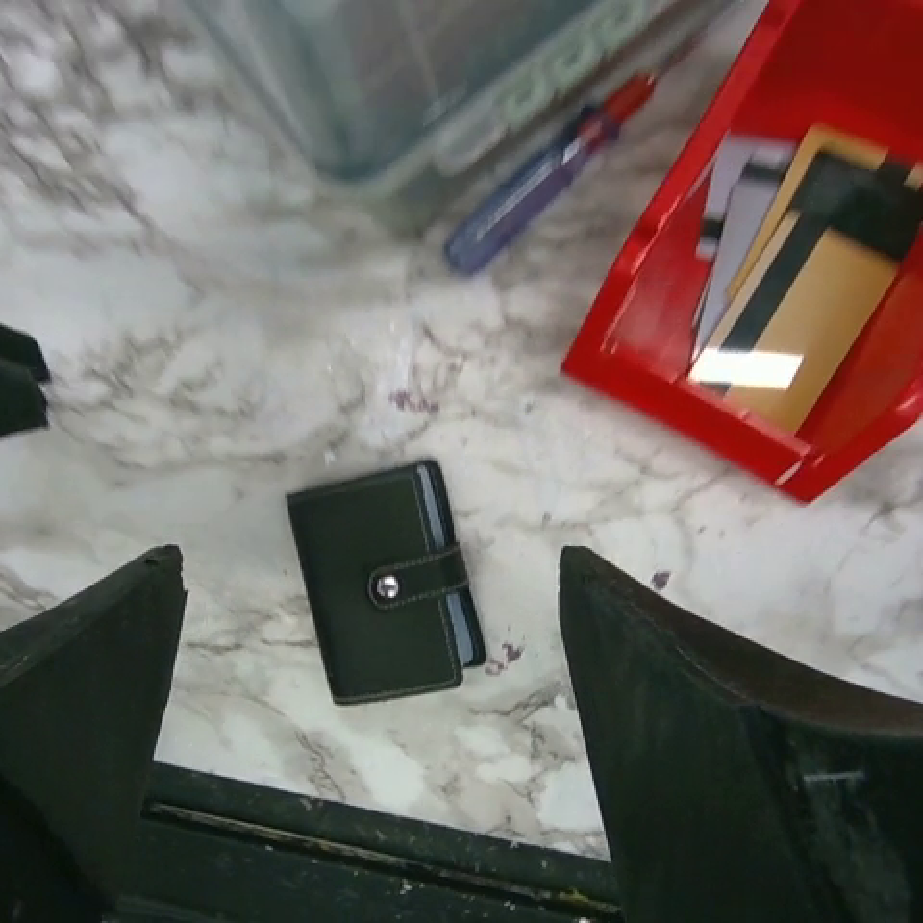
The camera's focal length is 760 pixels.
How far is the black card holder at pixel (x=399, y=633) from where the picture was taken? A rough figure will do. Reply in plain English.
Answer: The black card holder at pixel (x=399, y=633) appears at a camera distance of 35 centimetres.
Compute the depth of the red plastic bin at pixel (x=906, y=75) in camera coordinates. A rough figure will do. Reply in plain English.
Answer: The distance between the lens and the red plastic bin at pixel (x=906, y=75) is 30 centimetres.
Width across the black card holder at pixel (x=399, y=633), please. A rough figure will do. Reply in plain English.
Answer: The black card holder at pixel (x=399, y=633) is approximately 8 centimetres in width.
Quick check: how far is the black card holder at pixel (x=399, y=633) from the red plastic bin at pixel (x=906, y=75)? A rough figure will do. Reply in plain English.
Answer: The real-world distance between the black card holder at pixel (x=399, y=633) and the red plastic bin at pixel (x=906, y=75) is approximately 31 centimetres.
